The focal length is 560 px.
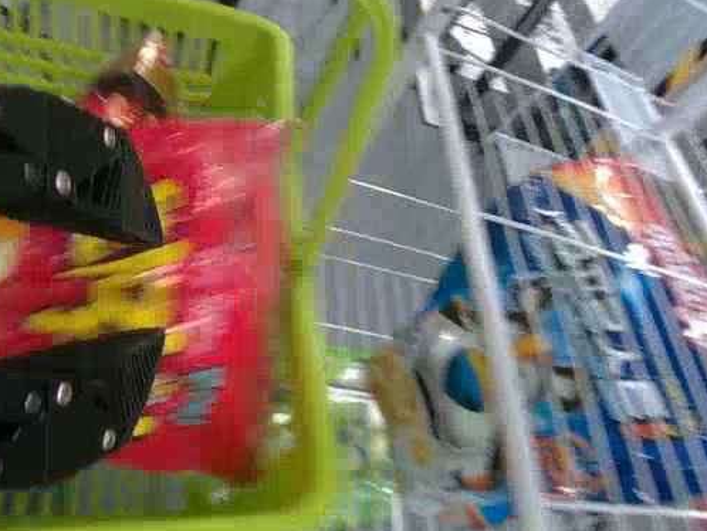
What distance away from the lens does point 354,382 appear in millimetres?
809

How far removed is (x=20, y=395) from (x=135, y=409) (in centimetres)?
4.0

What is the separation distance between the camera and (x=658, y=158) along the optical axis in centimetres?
51.2

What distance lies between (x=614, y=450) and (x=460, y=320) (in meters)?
0.159

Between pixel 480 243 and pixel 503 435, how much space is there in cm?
10.3

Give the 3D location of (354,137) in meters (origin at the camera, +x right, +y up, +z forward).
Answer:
(0.000, 0.054, 0.239)

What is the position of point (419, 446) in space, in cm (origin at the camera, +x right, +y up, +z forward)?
(5.7, -15.5, 47.4)

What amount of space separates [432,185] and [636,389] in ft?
5.386

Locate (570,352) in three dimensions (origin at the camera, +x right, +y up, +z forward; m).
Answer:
(0.158, -0.064, 0.404)

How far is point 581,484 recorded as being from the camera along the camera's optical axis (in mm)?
381

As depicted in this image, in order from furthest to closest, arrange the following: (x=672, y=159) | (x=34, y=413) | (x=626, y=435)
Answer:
(x=672, y=159) → (x=626, y=435) → (x=34, y=413)

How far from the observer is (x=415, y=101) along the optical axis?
2225 mm

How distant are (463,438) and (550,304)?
12.6 cm

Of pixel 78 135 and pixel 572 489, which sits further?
pixel 572 489

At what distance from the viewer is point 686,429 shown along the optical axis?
36.5 centimetres

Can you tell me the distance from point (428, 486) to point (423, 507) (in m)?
0.038

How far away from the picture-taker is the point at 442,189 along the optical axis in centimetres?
198.1

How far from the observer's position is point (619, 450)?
14.48 inches

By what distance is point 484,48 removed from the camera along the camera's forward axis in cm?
278.8

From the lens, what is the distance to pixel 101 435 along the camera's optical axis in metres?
0.144

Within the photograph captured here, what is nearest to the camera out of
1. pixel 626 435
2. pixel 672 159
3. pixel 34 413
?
pixel 34 413

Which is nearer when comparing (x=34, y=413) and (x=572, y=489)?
(x=34, y=413)

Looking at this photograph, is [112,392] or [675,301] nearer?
[112,392]
